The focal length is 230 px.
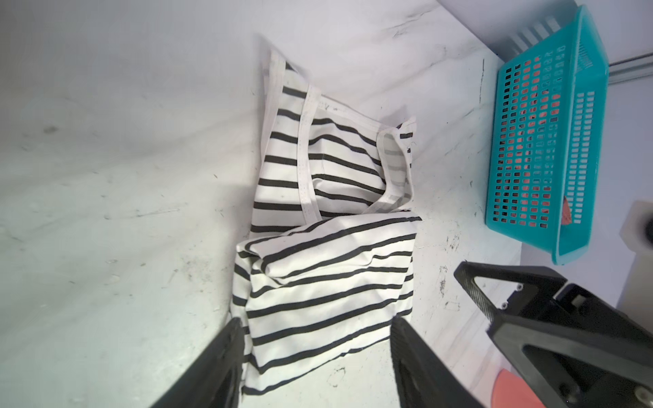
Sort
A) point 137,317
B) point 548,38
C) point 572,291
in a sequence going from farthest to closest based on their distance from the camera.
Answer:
point 548,38 → point 572,291 → point 137,317

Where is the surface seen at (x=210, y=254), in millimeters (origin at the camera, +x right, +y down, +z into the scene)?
(-85, 38, 174)

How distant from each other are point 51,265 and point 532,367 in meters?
0.279

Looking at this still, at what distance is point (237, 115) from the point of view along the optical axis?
0.583 feet

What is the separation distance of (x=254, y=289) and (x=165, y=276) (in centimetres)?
6.1

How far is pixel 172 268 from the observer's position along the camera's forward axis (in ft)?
0.528

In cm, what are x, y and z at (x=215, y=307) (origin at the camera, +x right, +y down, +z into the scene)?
(-8.3, 7.8, 17.9)

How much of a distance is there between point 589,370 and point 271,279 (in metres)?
0.198

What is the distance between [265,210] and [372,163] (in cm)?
13.2

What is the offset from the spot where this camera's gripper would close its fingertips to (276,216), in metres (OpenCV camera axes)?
(-0.039, -0.038, 0.101)

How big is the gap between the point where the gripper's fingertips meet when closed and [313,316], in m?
0.112

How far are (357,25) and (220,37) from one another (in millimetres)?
141

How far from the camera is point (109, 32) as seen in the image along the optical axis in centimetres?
13.6

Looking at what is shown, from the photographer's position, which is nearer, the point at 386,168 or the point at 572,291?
the point at 572,291

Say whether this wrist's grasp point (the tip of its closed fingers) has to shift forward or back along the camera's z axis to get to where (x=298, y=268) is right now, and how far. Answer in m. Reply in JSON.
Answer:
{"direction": "forward", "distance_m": 0.074}

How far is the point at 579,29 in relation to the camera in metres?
0.316

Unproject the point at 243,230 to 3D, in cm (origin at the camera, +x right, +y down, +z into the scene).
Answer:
(-6.5, 2.3, 18.6)

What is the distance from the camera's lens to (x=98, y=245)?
0.139 m

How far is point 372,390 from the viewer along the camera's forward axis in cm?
28.4

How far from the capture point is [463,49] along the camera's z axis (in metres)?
0.350

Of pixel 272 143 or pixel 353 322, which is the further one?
pixel 353 322

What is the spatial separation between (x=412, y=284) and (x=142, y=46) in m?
0.322

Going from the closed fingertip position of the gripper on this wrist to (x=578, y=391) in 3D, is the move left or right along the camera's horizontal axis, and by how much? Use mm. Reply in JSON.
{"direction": "right", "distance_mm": 142}

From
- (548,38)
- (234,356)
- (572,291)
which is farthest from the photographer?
(548,38)

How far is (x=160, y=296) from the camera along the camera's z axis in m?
0.158

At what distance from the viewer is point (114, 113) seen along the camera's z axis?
139 millimetres

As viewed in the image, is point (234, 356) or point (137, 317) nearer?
point (234, 356)
